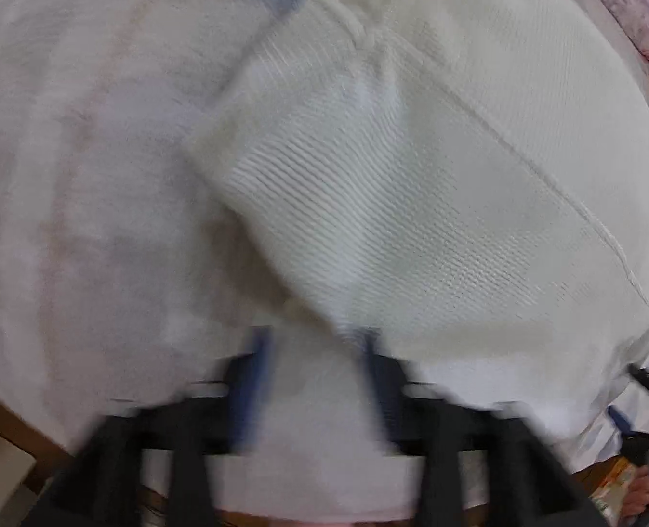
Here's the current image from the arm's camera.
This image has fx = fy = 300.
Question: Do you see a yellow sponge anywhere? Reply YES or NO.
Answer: NO

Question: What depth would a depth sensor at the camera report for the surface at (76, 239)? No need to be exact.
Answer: Approximately 5 inches.

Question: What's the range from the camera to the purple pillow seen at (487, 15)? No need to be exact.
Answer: This image doesn't seem to have a purple pillow in it.

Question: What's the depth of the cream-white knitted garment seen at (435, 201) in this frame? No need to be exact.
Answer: Approximately 6 inches.

